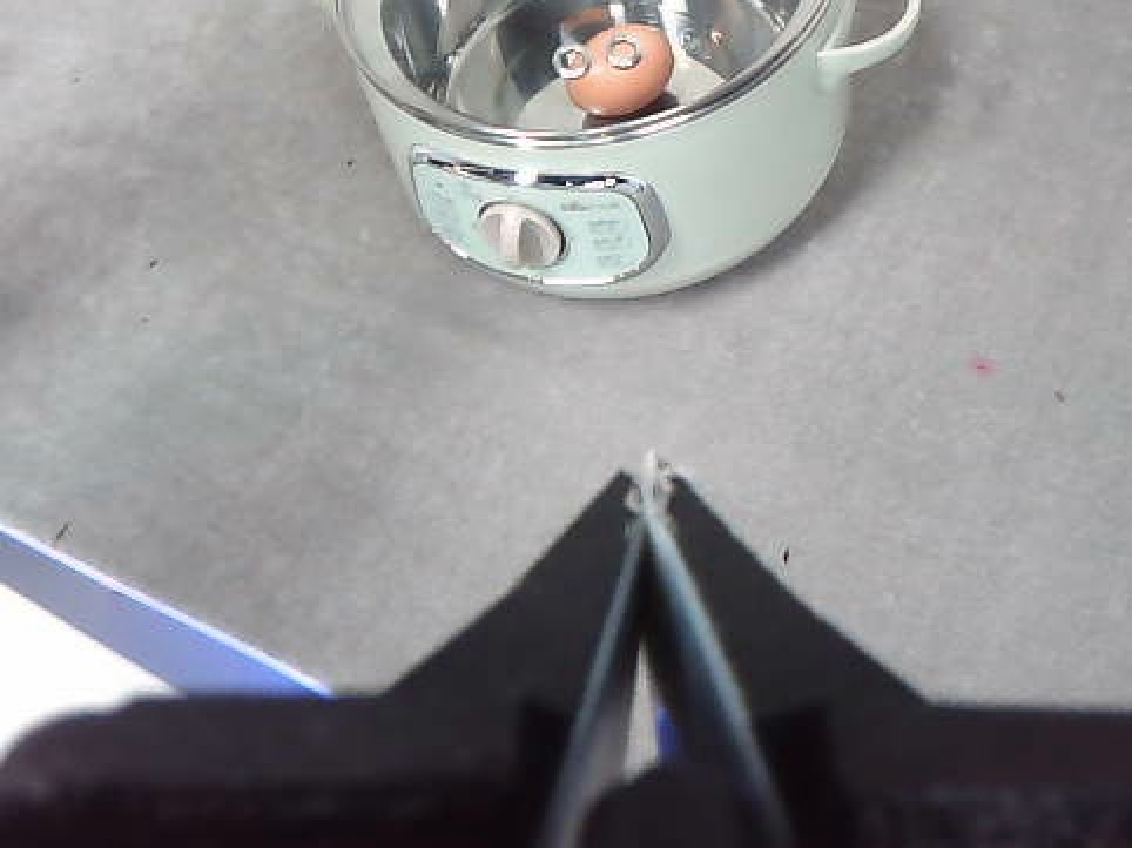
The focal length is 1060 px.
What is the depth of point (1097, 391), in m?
0.488
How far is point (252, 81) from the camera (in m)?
0.664
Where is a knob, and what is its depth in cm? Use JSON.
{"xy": [522, 233], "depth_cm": 46.7}
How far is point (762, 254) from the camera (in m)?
0.552
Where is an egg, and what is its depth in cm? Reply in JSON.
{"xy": [630, 59], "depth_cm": 53.1}
